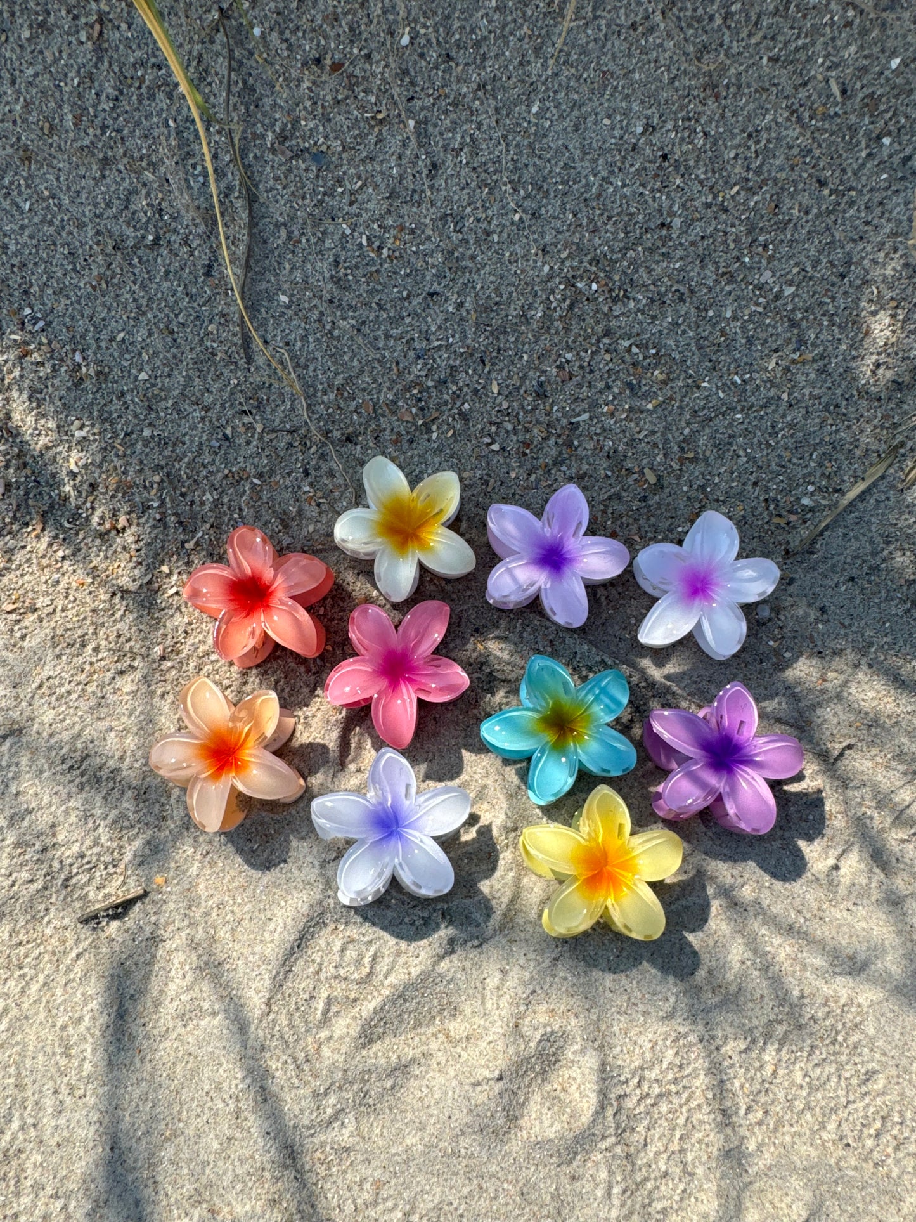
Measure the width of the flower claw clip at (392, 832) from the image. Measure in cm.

About 7.3 centimeters.

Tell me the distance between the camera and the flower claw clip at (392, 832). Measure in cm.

About 45.2 centimeters.

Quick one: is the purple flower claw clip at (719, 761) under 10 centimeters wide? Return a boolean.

True

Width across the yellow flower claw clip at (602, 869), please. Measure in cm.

About 7.9 centimeters.

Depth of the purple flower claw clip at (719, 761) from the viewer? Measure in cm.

About 46.1 centimeters.

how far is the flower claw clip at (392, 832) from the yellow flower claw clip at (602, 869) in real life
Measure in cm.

About 10.5 centimeters.

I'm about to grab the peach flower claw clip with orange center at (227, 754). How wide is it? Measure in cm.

About 7.3 centimeters.

